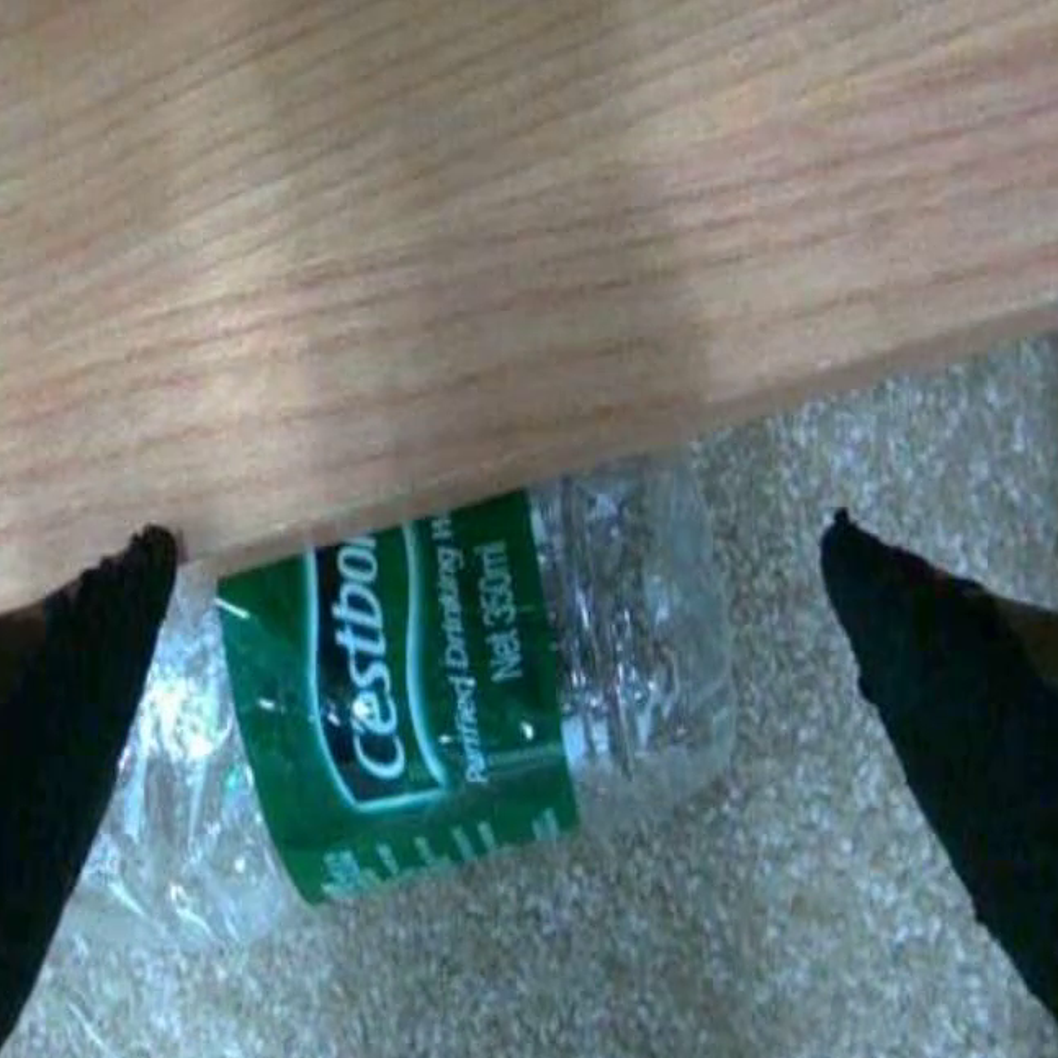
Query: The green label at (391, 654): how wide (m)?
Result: 0.055 metres or so.
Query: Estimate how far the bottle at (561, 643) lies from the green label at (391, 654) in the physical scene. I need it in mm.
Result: About 28 millimetres.
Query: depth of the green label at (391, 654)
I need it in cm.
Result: 13.1 centimetres or so.
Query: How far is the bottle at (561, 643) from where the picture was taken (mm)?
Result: It's about 130 millimetres away.
